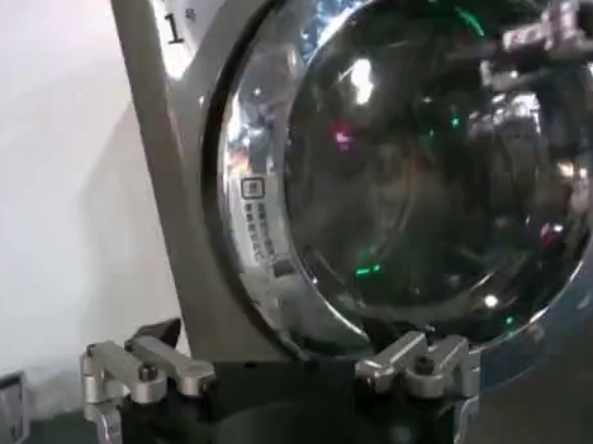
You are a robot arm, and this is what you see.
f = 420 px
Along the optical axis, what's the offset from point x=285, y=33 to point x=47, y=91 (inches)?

22.1 in

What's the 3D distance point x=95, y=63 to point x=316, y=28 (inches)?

31.3 in

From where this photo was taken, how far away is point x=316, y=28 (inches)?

16.7 in

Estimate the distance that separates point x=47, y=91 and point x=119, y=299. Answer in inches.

21.8 in

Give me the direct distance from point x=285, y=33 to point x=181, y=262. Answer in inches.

10.4 in

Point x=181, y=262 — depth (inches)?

18.0 in

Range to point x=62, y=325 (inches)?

41.2 in

